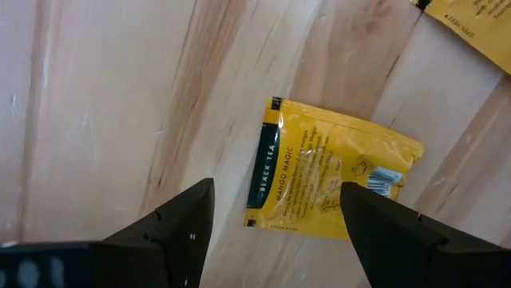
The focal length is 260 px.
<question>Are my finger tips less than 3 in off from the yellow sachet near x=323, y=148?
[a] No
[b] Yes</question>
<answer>[b] Yes</answer>
